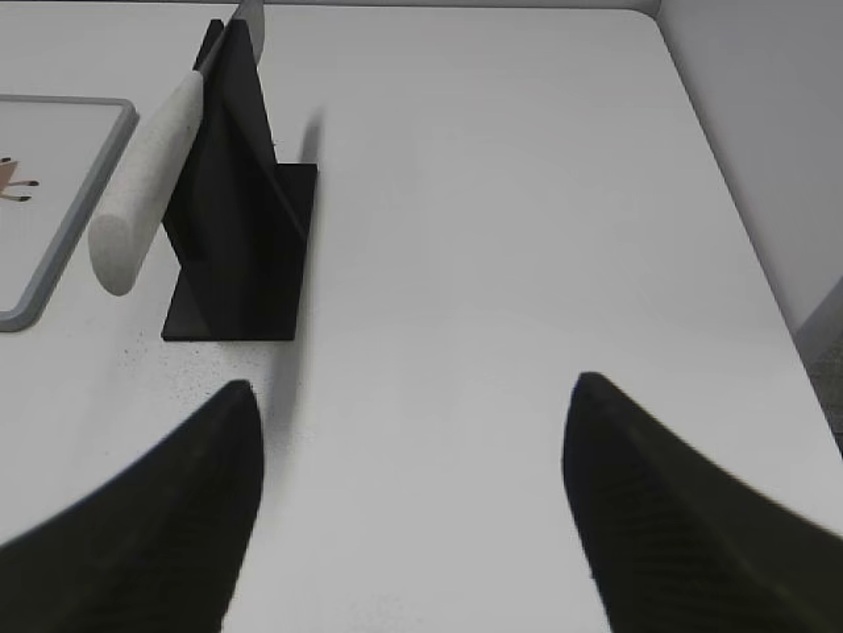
Q1. Within 0.049 m, is the end effector aimed at the black knife stand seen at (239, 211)?
(a) No (b) Yes
A1. (a)

Q2. Does the direction the gripper faces take it within 0.05 m of the pale knife handle?
(a) No (b) Yes
A2. (a)

Q3. Determine the axial distance between the fingertips and the pale knife handle.
(a) 0.27 m (b) 0.08 m (c) 0.15 m
A3. (c)

Q4. Along the approach direction, how far must the gripper still advance to reach the black knife stand?
(a) 0.26 m (b) 0.18 m (c) 0.13 m (d) 0.09 m
A4. (a)

